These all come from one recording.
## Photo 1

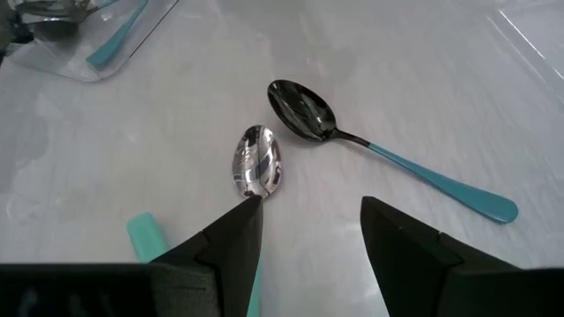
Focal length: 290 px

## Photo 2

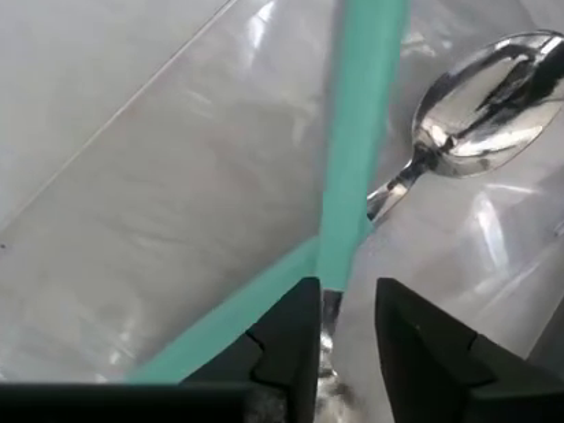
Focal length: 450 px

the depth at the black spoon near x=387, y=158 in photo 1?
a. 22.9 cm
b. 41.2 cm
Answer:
a.
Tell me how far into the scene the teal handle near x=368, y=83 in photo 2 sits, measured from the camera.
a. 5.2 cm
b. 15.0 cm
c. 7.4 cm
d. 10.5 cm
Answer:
b.
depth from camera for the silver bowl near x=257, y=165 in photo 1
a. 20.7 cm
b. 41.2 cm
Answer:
a.
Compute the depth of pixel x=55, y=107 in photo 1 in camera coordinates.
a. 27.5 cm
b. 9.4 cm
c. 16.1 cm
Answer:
a.
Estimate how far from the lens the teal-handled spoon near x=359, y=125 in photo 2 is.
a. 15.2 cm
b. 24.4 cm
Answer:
a.
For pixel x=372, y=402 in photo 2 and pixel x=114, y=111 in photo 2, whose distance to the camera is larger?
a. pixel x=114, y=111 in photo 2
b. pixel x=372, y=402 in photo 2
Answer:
b.
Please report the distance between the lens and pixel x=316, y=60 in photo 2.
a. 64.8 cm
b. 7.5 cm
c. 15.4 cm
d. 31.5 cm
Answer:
c.
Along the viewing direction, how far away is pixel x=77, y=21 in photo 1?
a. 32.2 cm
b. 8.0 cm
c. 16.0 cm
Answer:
a.
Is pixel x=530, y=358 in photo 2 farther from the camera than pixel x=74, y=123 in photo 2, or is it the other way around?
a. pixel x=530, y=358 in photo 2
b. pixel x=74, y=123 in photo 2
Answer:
a.
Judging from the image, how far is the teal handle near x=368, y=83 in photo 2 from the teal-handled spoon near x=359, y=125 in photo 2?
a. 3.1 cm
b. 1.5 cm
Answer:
b.
